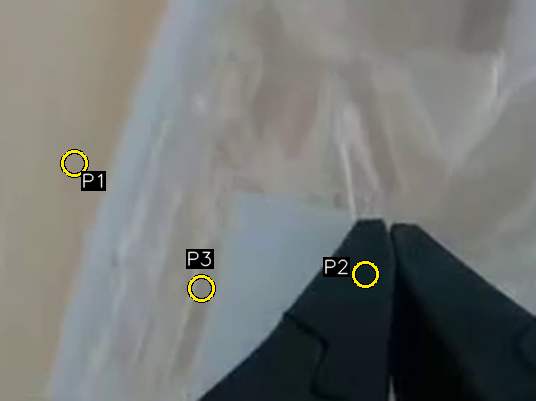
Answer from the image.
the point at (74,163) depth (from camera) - 6in
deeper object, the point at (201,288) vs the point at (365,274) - The point at (201,288)
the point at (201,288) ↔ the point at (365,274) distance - 2in
